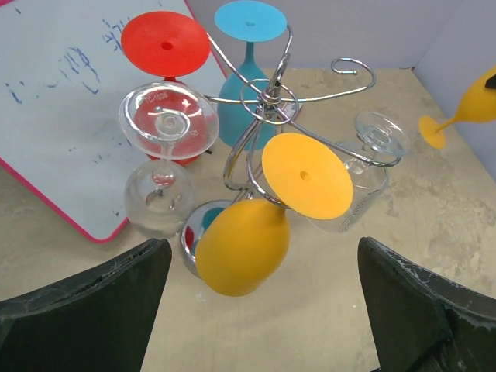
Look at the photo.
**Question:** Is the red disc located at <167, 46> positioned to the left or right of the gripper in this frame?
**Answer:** I'm going with left.

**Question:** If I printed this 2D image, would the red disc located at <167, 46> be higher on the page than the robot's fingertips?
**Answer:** Yes.

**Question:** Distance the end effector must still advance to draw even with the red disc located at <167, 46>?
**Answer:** Still 212 millimeters.

